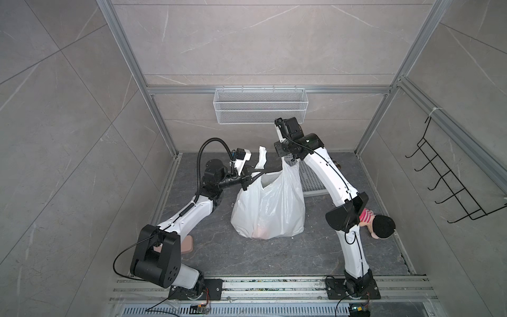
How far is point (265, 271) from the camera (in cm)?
79.8
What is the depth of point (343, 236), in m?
0.609
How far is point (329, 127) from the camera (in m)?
1.130
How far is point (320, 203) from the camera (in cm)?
100.3
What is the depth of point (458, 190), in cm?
64.1
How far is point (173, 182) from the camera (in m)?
1.098
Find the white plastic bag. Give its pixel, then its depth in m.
(271, 205), 0.820 m
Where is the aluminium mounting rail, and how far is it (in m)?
(125, 290), 0.764 m
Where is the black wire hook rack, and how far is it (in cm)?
(474, 211), 59.5 cm
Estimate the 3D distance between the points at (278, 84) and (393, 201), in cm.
82.6
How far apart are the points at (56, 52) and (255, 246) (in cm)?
93.0
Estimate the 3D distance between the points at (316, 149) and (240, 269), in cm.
58.1
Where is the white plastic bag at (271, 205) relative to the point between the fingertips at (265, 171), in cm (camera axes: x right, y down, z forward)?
2.9, 14.8, 8.0
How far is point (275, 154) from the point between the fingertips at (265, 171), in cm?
9.3
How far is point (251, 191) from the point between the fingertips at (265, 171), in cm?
9.9
